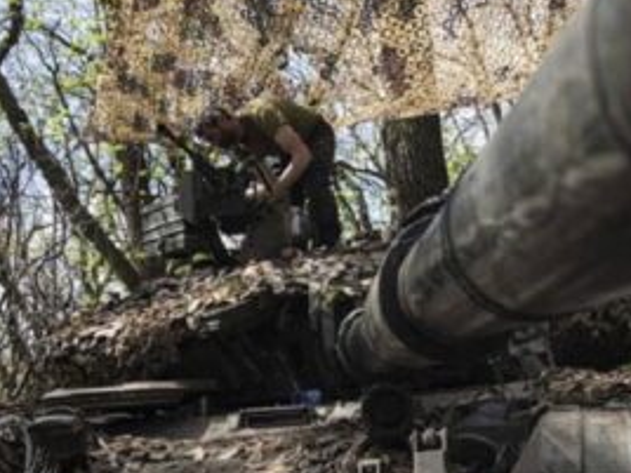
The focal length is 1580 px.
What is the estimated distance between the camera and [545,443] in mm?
4672

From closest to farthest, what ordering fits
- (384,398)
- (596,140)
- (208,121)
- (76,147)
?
1. (596,140)
2. (384,398)
3. (208,121)
4. (76,147)

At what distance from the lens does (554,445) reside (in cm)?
466

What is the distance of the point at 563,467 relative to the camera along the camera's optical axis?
452 cm

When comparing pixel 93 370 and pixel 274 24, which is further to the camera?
pixel 274 24

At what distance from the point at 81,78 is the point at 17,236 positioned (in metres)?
6.18

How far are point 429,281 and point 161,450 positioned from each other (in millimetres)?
3177

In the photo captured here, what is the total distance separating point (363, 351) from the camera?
4993 millimetres

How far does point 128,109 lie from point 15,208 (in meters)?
6.00

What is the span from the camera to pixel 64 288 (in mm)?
18345

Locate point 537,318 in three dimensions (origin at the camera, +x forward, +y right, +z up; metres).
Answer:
(2.42, 0.34, -0.13)

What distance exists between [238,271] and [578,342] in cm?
152

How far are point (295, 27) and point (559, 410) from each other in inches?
233

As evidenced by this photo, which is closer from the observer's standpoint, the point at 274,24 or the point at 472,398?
the point at 472,398

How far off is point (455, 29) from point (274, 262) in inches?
145

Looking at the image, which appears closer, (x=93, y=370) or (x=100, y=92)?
(x=93, y=370)

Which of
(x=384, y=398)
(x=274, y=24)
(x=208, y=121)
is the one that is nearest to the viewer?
(x=384, y=398)

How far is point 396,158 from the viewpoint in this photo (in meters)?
12.5

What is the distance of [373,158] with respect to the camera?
988 inches

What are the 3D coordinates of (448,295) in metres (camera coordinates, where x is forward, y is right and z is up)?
(2.64, 0.22, -0.10)

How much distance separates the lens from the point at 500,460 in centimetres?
475

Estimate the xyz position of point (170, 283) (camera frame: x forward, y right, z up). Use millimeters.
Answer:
(7066, -643, -210)

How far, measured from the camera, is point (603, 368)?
23.0ft
